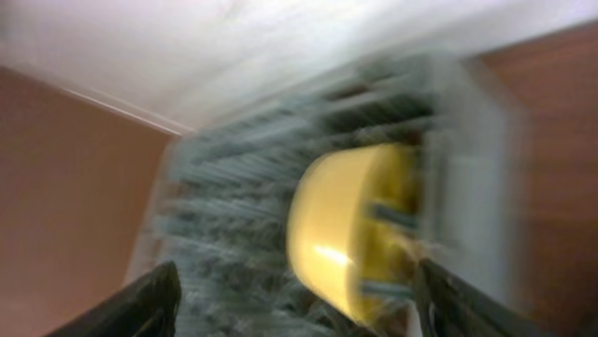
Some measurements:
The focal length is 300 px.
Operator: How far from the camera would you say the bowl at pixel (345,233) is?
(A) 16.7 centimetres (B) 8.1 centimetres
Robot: A
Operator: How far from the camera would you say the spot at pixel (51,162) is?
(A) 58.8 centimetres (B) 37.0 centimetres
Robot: A
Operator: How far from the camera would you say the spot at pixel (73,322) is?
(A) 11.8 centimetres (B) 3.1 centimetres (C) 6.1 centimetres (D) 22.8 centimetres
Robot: C
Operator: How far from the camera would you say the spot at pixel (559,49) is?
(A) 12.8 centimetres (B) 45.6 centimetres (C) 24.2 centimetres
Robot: C
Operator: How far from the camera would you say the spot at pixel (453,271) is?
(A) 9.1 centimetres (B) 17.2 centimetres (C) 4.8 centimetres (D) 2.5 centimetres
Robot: B
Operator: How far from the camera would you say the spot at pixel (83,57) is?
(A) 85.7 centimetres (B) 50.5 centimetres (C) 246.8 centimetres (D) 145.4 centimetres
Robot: B
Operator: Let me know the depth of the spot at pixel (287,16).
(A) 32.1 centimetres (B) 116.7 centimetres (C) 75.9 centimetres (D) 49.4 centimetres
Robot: A
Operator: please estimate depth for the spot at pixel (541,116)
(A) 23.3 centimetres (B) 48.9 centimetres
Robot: A
